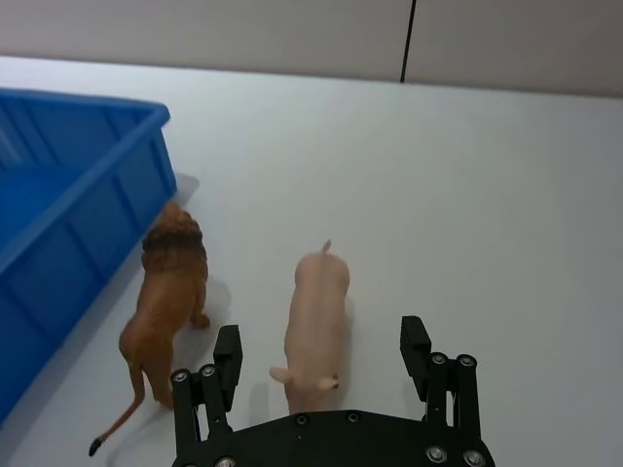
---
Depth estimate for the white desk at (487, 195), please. About 317 mm.
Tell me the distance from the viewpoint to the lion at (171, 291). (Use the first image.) About 191 mm.
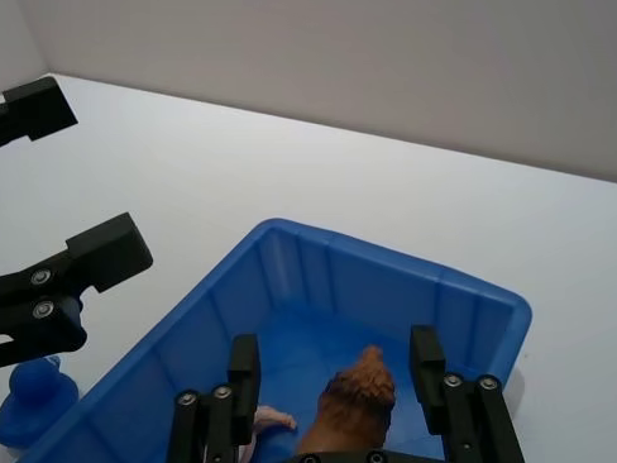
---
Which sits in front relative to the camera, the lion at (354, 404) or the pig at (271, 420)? The lion.
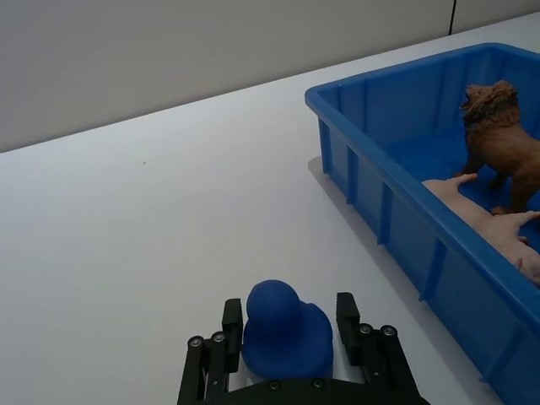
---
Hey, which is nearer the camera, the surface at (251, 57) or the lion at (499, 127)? The lion at (499, 127).
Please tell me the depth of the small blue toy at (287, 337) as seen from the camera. About 146 mm.
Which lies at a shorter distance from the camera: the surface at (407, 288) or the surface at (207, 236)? The surface at (407, 288).
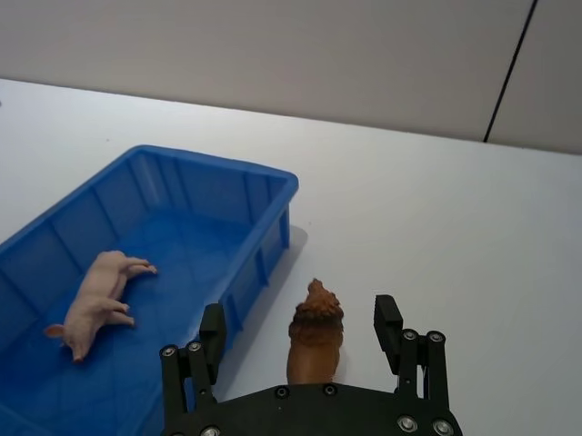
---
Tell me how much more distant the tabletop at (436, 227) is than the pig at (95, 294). About 83 mm.
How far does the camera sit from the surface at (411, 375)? About 137 mm.
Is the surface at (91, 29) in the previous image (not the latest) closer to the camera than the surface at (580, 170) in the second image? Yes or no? Yes.
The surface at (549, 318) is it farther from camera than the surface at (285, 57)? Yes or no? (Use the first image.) No.
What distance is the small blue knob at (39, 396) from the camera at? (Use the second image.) About 302 mm.
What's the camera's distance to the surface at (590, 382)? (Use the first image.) About 205 mm.
